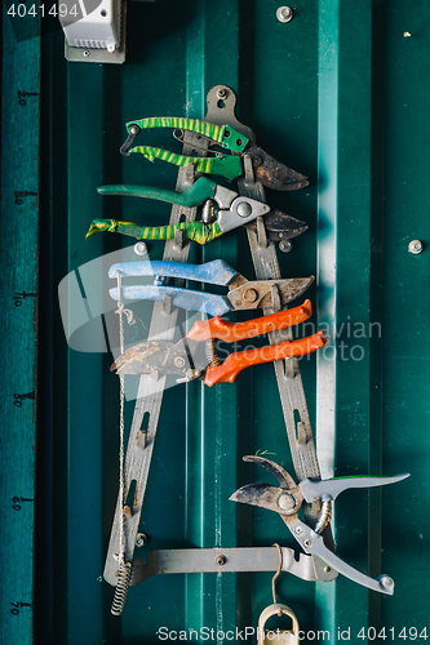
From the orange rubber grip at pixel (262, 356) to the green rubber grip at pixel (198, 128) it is 0.23 meters.
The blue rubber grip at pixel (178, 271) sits 0.65 meters from the camera.
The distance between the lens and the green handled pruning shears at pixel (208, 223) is 0.66 meters.
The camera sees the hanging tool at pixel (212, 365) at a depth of 0.66 meters.
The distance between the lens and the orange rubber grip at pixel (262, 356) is 0.65 meters.
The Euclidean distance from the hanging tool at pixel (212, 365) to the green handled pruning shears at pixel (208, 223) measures 0.14 meters.
